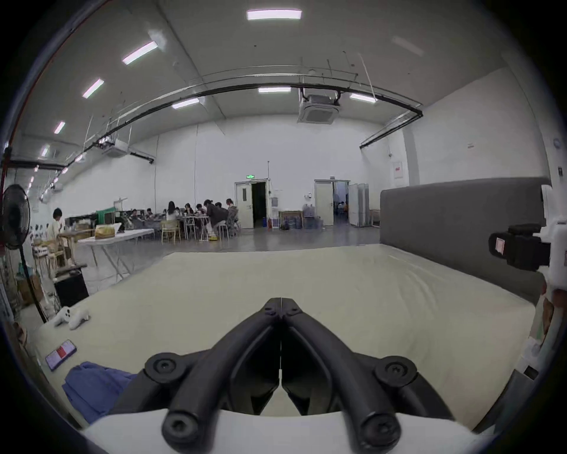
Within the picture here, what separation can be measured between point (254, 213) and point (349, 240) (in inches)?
183.67

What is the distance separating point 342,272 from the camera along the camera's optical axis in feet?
2.77

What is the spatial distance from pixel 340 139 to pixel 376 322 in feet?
28.29

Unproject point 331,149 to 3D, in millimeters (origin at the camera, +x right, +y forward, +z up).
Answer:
(2288, 7272, 3737)

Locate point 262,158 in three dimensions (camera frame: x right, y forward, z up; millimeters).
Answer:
(-953, 7111, 3118)

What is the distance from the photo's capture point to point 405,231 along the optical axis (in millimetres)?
1081

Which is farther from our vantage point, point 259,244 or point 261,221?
point 261,221

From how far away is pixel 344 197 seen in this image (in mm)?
7982

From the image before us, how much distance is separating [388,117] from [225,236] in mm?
9325

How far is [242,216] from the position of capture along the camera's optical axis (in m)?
7.39

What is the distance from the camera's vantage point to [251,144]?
6.98 metres

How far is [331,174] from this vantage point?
7.43m

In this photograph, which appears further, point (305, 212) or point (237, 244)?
point (305, 212)

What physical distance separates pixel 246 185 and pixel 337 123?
5.48 meters

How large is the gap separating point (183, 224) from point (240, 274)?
5269 millimetres

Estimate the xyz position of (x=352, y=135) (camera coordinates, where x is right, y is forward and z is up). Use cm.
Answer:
(348.2, 721.4, 468.7)

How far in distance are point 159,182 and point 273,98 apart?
21.836 ft

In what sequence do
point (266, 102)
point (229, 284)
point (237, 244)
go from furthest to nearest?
point (266, 102) → point (237, 244) → point (229, 284)

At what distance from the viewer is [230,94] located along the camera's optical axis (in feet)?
16.07

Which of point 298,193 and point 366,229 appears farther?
point 298,193

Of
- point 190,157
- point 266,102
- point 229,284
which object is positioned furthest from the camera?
point 190,157

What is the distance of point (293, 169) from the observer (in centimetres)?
728.2

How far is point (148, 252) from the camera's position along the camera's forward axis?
10.763ft
